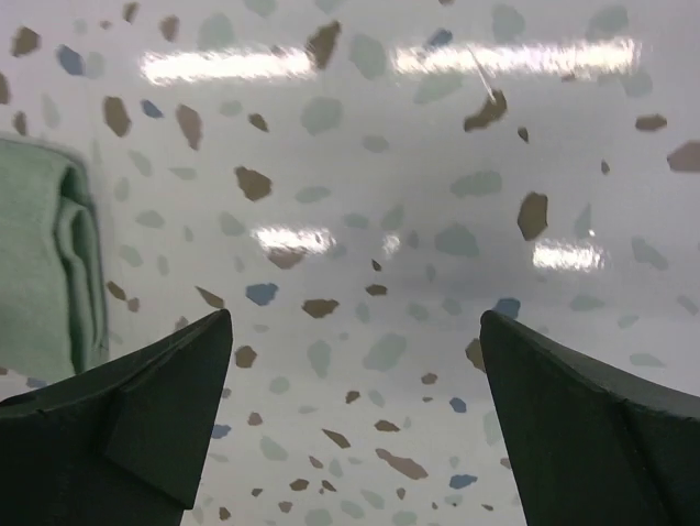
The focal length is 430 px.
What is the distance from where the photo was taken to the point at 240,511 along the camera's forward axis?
28.5cm

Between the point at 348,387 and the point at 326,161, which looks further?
the point at 348,387

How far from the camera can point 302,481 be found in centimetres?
26.3

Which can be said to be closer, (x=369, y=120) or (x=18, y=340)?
(x=369, y=120)

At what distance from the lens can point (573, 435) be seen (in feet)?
0.278

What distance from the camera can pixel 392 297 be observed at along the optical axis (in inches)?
8.25

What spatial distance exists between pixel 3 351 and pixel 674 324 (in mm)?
373

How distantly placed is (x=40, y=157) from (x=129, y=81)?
63 mm

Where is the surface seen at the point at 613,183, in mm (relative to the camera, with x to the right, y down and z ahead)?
(106, -32, 170)

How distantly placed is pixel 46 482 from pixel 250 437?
0.213 meters

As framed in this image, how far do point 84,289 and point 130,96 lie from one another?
0.109 metres

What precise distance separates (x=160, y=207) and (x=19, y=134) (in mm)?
89

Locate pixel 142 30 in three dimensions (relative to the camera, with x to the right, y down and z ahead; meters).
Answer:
(-0.095, -0.106, 0.199)

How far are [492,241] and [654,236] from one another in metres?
0.064

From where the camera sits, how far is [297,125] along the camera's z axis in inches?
7.68

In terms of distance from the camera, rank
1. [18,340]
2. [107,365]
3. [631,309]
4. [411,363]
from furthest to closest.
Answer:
[18,340] > [411,363] > [631,309] > [107,365]

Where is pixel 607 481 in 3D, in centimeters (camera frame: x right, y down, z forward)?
(4.5, 3.8, 7.3)

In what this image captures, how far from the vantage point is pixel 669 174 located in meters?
0.164

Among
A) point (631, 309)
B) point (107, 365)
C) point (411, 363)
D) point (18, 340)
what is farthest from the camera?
point (18, 340)

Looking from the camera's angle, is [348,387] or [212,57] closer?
[212,57]

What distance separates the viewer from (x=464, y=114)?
176 millimetres

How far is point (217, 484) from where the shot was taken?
0.927ft

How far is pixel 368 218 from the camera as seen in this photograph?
0.200m
